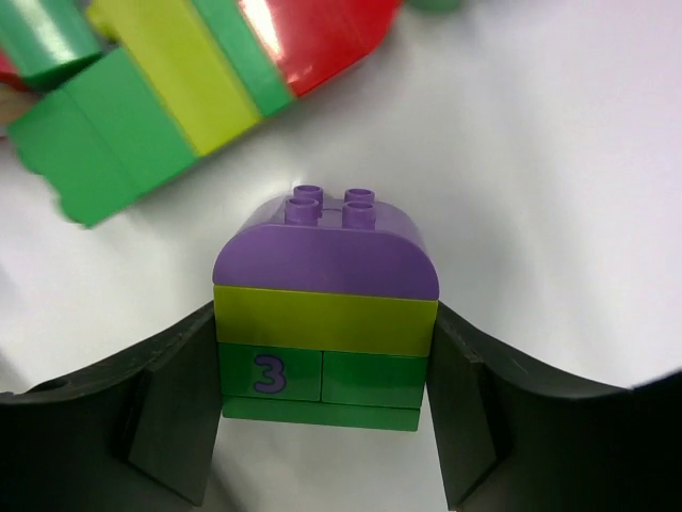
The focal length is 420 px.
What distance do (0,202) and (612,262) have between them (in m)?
0.218

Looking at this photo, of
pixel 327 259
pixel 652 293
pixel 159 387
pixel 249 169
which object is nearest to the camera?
pixel 159 387

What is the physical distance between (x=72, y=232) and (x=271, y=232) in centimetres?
8.3

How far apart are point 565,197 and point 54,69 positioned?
0.514ft

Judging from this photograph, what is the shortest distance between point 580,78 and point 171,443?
15.8 centimetres

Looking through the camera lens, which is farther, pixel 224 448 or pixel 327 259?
pixel 224 448

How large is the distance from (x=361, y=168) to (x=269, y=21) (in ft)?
0.180

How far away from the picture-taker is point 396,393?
0.417 feet

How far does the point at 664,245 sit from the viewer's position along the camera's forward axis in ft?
0.504

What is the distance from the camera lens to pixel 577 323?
16.3 centimetres

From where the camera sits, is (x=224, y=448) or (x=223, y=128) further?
(x=224, y=448)

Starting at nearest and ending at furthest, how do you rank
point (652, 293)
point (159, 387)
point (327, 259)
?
point (159, 387), point (327, 259), point (652, 293)

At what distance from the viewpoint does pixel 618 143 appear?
14.1 cm

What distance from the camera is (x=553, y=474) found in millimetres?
60

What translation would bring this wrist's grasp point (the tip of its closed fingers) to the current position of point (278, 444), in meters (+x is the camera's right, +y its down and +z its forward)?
(-0.022, 0.062, 0.028)

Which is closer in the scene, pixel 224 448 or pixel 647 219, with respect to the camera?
pixel 647 219

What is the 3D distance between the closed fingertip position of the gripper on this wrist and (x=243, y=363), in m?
0.036

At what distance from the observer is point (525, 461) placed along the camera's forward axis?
0.066 m

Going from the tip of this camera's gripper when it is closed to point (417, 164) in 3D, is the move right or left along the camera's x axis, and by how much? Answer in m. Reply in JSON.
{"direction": "right", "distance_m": 0.031}

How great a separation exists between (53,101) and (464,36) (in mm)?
116

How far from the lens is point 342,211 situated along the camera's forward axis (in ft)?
0.378

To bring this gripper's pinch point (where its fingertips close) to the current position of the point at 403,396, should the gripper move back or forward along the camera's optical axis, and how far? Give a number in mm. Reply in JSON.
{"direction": "back", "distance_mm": 22}

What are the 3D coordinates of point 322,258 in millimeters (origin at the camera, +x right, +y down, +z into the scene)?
(-6, 1, 112)

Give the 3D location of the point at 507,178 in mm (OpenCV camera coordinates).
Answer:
(56, -27, 144)

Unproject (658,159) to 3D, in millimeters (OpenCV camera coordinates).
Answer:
(108, -34, 143)

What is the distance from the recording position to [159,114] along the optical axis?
0.343 feet

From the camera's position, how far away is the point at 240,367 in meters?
0.126
